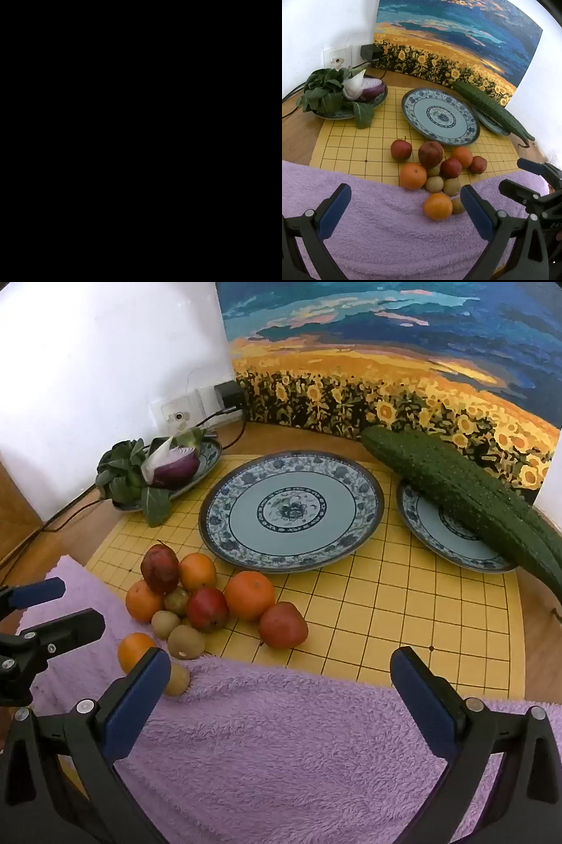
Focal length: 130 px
The yellow grid mat at column 359, row 148 has a depth from the camera of 0.18 m.
Measured from the camera, the kiwi at column 457, row 205 is 0.15 m away.
From where the picture was taken, the cut red onion at column 367, row 89 is about 0.20 m away.
The camera sees the sunflower painting at column 453, row 43 at a depth of 0.29 m.
A straight line from the sunflower painting at column 453, row 43 to the kiwi at column 457, row 205 would be 0.39 m long.
